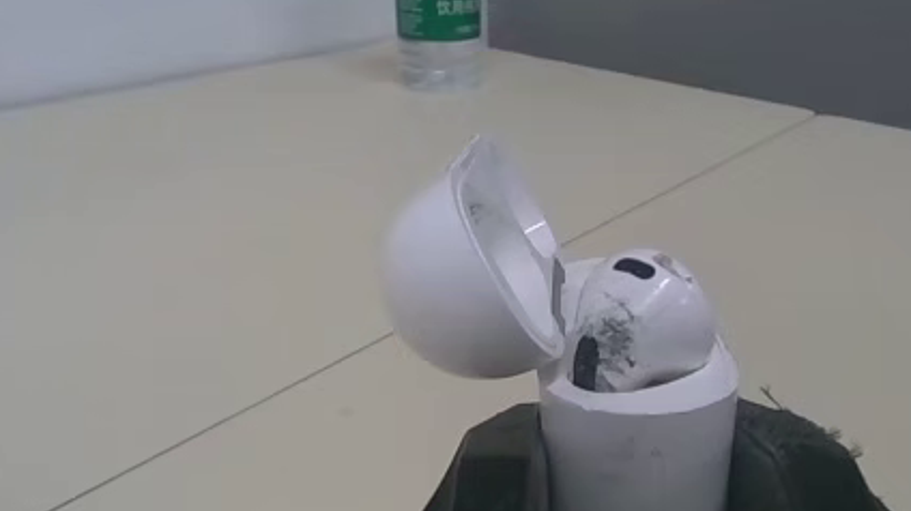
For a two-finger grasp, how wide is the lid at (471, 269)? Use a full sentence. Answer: The lid at (471, 269) has a width of 0.018 metres.
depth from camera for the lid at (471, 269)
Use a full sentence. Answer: Relative to the camera, the lid at (471, 269) sits at a depth of 0.073 metres.
